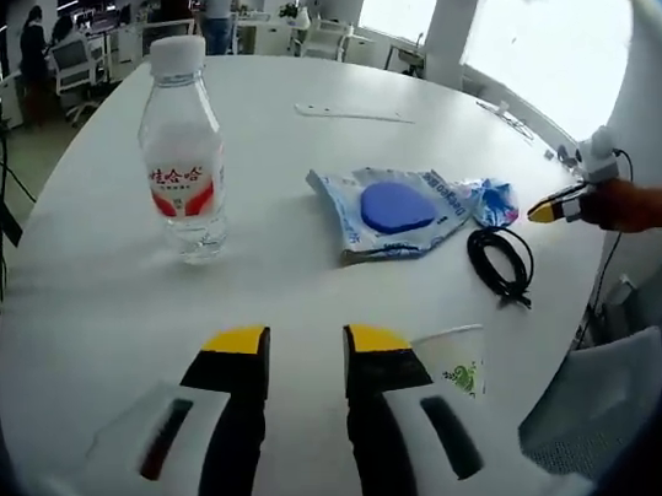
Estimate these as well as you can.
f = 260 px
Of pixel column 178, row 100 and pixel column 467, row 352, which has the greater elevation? pixel column 178, row 100
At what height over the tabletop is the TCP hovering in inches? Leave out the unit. 2.8
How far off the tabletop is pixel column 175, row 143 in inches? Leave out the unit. 4.7
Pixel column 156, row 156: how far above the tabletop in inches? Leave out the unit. 4.4
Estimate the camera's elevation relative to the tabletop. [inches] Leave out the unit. 7.6
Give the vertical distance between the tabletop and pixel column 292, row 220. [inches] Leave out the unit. 0.0
